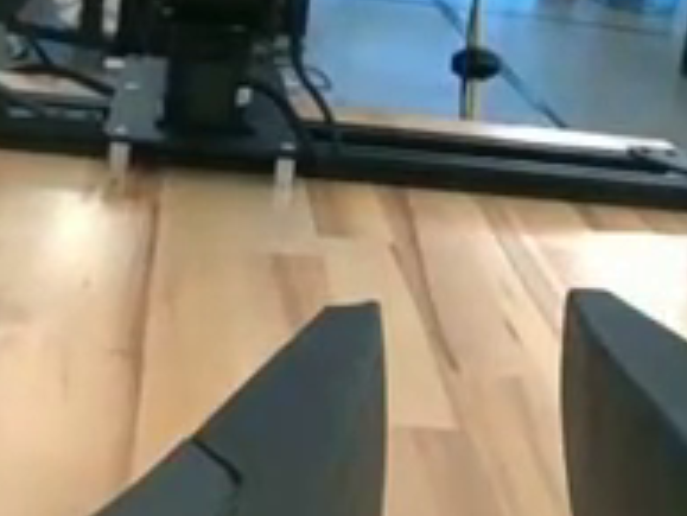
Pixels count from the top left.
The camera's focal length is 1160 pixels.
distance the spot at (x=389, y=297) and the spot at (x=528, y=492)
Give it in inches. No need to be exact.
7 in
Now find how far the spot at (x=115, y=421) is from the spot at (x=482, y=233). Give it in inches. No need to be exact.
12 in
Find the distance between the spot at (x=685, y=386) and the camera. Give it in inches. No need to be exact.
3 in
I want the one farther from the camera, the spot at (x=65, y=339) or the spot at (x=482, y=233).
the spot at (x=482, y=233)
Please give distance of the spot at (x=80, y=119) from the spot at (x=685, y=386). Give it in inches. No need to be exact.
28 in
